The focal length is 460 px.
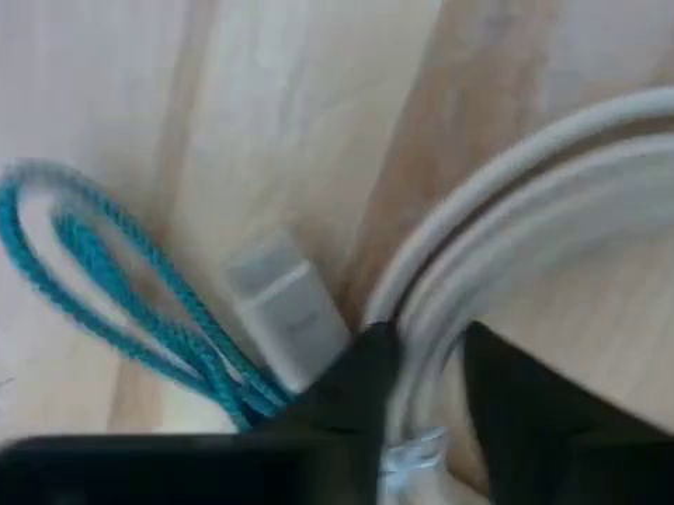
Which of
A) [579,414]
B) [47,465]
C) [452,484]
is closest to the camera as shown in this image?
[47,465]

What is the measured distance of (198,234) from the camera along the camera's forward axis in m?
0.104

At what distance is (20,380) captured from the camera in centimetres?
12.0

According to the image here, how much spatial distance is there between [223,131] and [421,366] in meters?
0.069

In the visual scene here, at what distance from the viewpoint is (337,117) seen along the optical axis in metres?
0.093

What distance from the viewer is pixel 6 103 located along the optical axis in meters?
0.097

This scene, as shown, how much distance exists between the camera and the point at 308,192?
9.8 centimetres

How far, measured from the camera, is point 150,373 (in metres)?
0.117

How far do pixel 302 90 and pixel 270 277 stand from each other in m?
0.039

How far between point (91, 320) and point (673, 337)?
13.8 centimetres

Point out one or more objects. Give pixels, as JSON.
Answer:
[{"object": "teal cord", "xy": [82, 281]}, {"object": "white cable coil", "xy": [601, 183]}]

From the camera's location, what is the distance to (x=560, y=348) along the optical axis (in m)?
0.106

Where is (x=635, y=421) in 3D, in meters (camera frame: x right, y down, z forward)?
(0.041, 0.023, 0.058)

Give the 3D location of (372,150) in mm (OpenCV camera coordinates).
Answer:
(8, -21, 95)

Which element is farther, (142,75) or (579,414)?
(142,75)

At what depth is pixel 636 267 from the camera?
0.098 m

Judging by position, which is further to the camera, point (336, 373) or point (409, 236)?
point (409, 236)

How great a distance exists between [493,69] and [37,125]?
0.093 m
